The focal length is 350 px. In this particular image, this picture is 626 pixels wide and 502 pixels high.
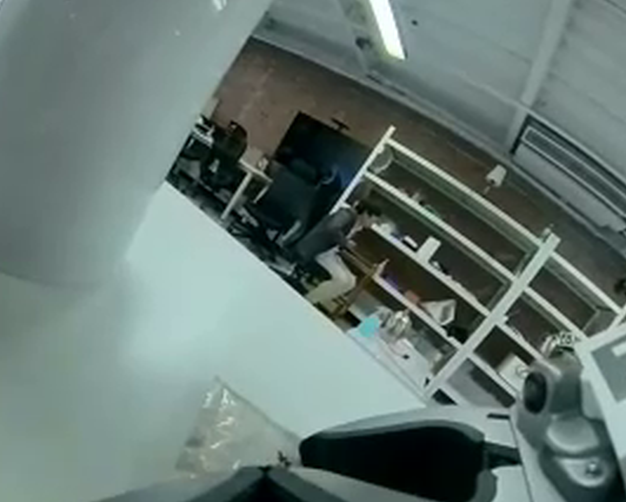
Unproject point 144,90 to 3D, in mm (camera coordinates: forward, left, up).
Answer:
(160, 81, 82)

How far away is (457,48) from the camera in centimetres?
323.2

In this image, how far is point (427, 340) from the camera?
383.7 centimetres

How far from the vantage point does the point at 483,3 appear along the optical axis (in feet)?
8.048

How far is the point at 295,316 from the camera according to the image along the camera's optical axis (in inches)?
15.54

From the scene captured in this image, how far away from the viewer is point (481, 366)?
3428 millimetres

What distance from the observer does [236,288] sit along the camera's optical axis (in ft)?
1.196

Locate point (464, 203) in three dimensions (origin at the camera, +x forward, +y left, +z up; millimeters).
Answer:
(4025, -1737, 559)

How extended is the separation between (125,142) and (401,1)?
381.3 cm

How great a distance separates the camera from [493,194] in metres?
4.003

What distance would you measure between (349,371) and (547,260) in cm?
406.4

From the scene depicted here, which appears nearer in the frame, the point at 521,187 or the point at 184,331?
the point at 184,331

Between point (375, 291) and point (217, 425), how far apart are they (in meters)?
4.020

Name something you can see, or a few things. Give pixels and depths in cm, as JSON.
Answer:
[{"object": "kettle", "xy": [104, 48], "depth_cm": 13.9}]

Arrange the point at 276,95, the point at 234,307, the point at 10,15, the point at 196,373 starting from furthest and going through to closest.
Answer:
the point at 276,95 → the point at 234,307 → the point at 196,373 → the point at 10,15

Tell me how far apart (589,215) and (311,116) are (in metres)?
3.506

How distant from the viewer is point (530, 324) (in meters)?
3.618

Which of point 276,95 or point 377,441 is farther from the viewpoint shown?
point 276,95
